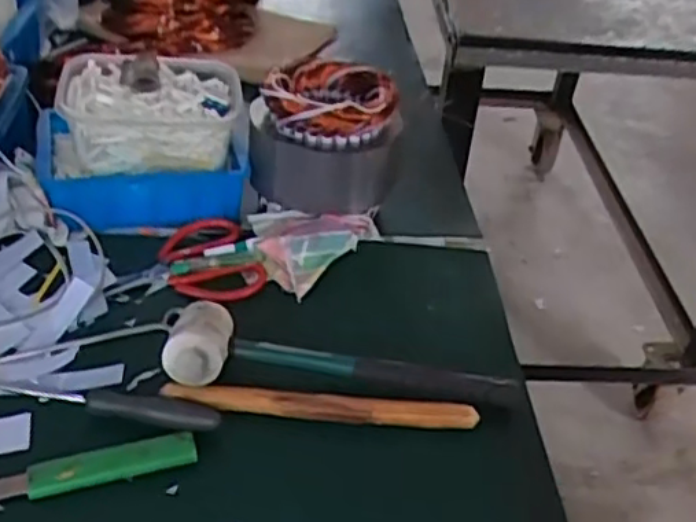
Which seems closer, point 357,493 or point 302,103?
point 357,493

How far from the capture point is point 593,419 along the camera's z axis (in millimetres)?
1575

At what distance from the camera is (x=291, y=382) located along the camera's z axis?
62.2cm

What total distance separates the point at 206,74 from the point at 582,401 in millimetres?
1121

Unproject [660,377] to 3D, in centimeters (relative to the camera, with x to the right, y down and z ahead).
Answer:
(56.6, 21.0, 144.0)

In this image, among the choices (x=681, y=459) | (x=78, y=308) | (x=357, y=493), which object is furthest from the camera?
(x=681, y=459)

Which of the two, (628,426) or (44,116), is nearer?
(44,116)

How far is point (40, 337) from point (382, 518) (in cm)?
31.3

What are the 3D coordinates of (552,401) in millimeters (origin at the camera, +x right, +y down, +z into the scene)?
(409, 281, 1592)

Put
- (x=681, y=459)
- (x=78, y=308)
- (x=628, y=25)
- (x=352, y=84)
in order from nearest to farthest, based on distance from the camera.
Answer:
1. (x=78, y=308)
2. (x=352, y=84)
3. (x=628, y=25)
4. (x=681, y=459)

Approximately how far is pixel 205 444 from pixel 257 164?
0.277 metres

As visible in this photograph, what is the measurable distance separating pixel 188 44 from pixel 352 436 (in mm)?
641

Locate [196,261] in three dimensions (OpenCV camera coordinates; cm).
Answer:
(-13.6, 0.1, 71.6)

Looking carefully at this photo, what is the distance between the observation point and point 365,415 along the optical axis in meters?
0.613

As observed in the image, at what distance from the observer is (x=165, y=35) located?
3.438ft

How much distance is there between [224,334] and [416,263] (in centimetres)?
21.7

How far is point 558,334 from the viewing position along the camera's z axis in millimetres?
1663

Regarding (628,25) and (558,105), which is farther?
(558,105)

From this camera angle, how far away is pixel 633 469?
1.522 metres

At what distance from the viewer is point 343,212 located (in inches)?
30.57

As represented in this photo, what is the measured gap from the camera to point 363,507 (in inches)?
22.99

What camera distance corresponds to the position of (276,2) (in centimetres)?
131.6

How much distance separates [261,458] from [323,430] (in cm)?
5.1
